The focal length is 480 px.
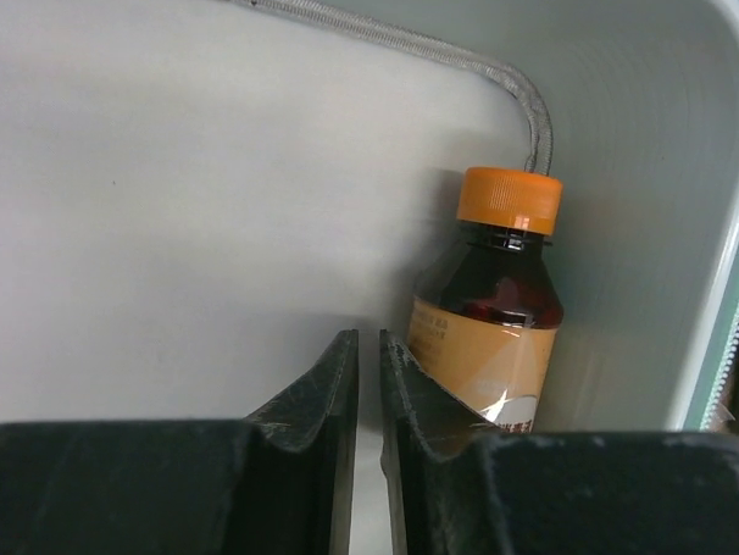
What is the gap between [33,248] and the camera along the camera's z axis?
5.15 inches

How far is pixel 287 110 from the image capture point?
142 millimetres

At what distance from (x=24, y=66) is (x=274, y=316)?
0.093 meters

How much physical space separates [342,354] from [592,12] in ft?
0.323

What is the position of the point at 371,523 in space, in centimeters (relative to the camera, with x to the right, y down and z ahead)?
(0.1, 9.3, 17.9)

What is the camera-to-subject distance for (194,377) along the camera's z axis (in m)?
0.150

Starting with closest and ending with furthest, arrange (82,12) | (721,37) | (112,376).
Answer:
(721,37) → (82,12) → (112,376)

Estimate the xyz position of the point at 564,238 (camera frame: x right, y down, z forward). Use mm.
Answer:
(61, -12, 151)

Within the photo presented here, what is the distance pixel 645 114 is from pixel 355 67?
3.18 inches

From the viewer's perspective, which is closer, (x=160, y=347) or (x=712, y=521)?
(x=712, y=521)

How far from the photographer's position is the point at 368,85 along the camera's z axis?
14.6 cm

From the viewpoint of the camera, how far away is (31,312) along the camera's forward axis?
0.439 ft

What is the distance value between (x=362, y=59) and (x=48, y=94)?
86mm

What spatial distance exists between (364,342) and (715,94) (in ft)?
0.380

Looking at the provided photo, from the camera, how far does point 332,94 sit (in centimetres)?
14.4

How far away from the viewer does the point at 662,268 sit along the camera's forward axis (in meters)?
0.115

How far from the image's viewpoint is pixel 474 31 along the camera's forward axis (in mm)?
133

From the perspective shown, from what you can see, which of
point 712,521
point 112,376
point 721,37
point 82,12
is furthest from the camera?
point 112,376

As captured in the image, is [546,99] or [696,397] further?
[546,99]

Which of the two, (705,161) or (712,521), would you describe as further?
(705,161)

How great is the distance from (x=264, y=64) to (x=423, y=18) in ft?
0.152

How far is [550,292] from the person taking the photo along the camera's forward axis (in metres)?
0.135

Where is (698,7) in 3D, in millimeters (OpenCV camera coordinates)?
(64, -52, 92)
